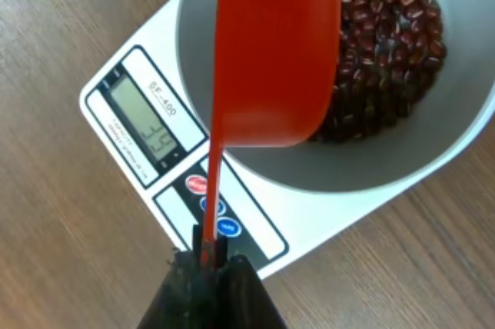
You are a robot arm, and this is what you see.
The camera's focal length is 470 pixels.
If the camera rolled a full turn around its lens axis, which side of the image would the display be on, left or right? Left.
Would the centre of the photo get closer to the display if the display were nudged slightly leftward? No.
